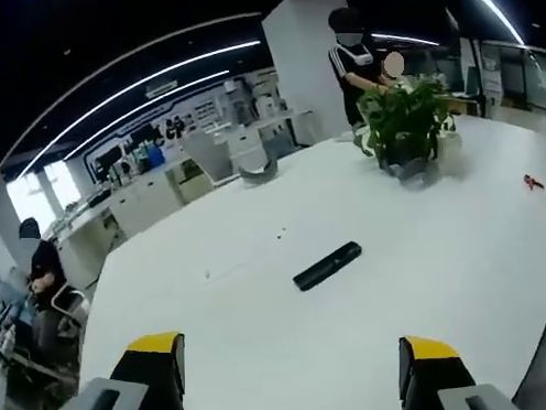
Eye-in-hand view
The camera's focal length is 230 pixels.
(1) If I'm looking through this camera, how far away is the plant at pixel <406, 126>?
Solution: The depth is 595 mm.
(2) How far is the big white table at pixel <293, 368> from me, looking through this camera?
Solution: About 282 mm from the camera.
(3) Which object has the greater depth, the spot at <371, 201> or the spot at <271, 278>?
Solution: It would be the spot at <371, 201>.
